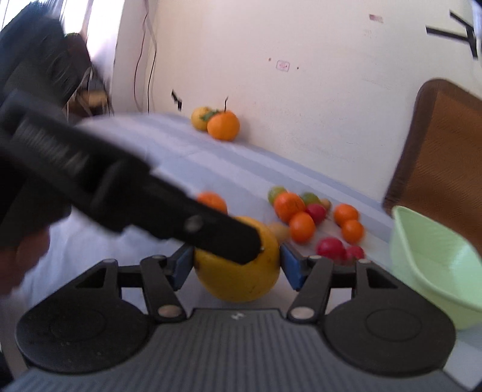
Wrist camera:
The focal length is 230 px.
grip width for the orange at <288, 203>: 3.5 centimeters
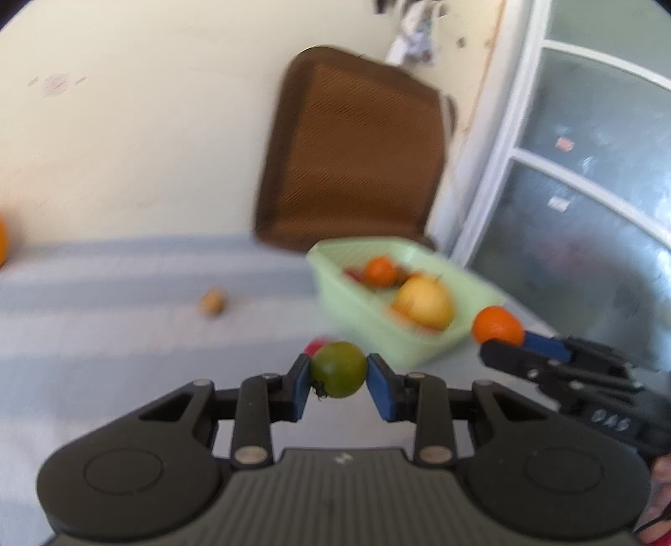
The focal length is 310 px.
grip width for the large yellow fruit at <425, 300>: 6.2 centimeters
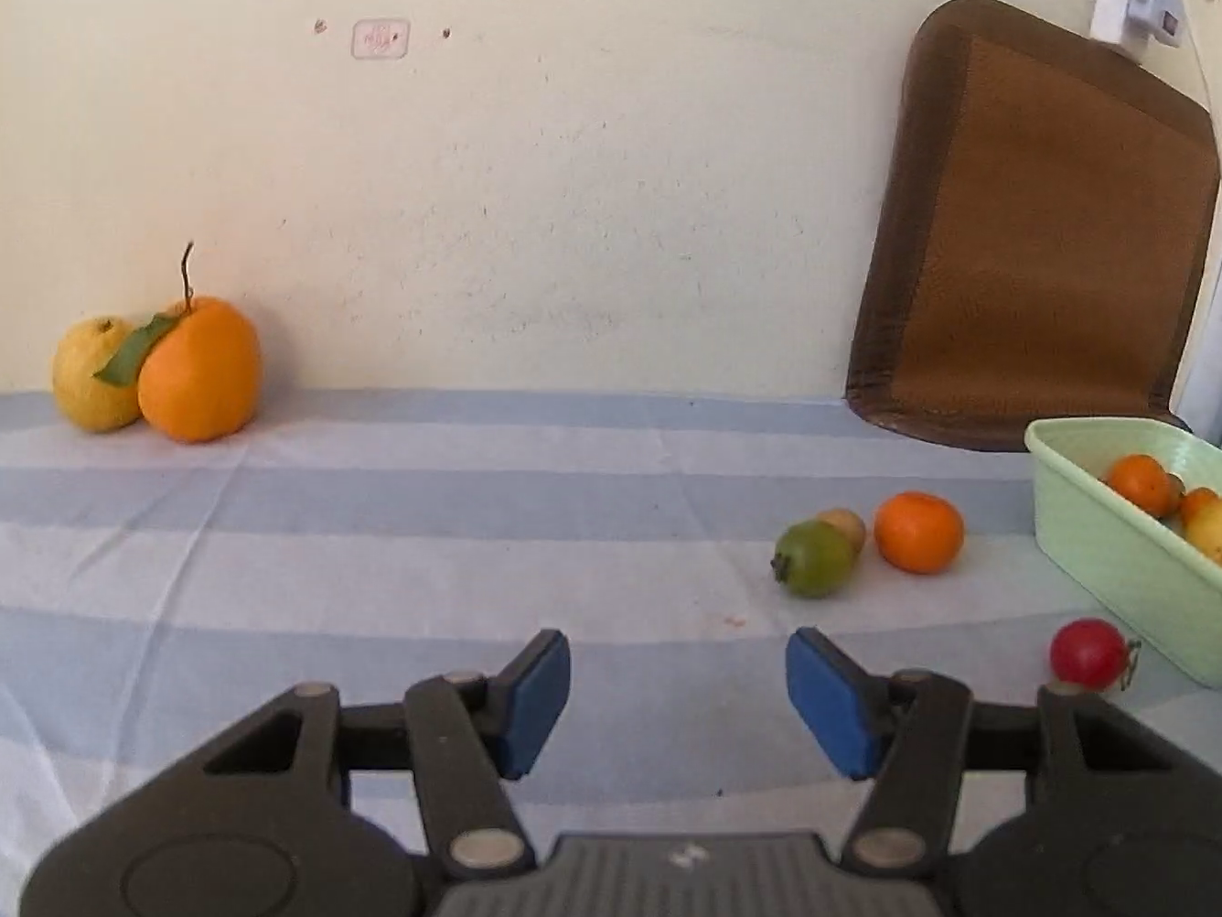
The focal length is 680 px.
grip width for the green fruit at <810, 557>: 3.0 centimeters
